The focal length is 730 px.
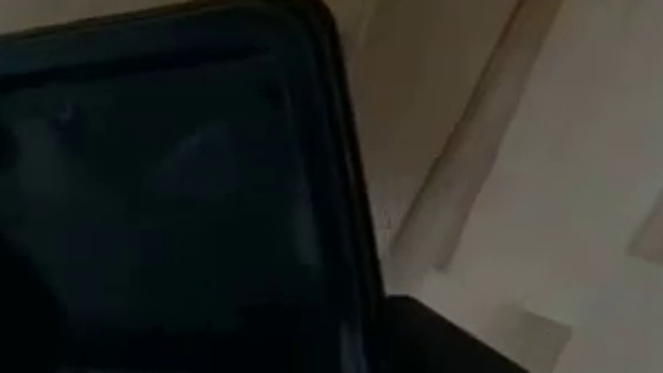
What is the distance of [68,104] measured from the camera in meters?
0.167

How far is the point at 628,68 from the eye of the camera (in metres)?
0.188

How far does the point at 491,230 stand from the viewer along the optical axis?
0.213 m

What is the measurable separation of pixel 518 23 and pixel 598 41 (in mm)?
20

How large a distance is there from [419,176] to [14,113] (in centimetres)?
11.0

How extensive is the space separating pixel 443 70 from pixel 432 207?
0.040 meters

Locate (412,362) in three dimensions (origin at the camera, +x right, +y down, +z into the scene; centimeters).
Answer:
(1.0, 2.1, 8.8)

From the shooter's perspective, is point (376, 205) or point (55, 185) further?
point (376, 205)

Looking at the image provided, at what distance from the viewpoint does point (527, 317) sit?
220mm

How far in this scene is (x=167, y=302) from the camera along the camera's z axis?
0.596ft

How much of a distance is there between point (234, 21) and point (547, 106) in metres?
0.126

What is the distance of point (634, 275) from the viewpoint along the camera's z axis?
208 mm

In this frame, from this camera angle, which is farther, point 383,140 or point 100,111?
point 383,140

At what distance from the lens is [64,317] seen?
18.5 centimetres

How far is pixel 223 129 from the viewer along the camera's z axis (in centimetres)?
16.1

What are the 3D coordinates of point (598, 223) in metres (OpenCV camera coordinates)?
(0.073, 0.010, 0.205)

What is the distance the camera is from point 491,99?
0.654 feet

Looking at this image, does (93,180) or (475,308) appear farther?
(475,308)

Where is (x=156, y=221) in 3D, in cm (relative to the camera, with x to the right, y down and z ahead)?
(-4.3, 0.9, 17.4)

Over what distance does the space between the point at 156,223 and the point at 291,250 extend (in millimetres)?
34

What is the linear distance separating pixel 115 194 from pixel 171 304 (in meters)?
0.031
